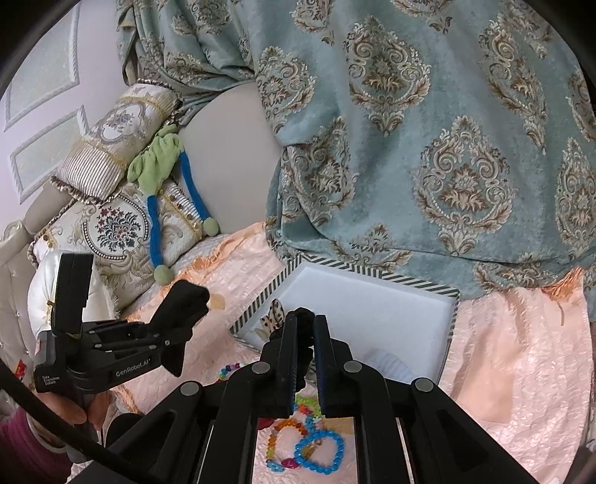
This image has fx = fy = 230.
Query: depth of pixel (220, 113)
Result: approximately 23.7 inches
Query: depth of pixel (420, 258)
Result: approximately 15.8 inches
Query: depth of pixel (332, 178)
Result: approximately 19.4 inches
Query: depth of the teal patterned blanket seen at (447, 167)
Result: approximately 13.2 inches
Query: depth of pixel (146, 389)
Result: approximately 12.4 inches
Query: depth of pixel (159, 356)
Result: approximately 6.5 inches
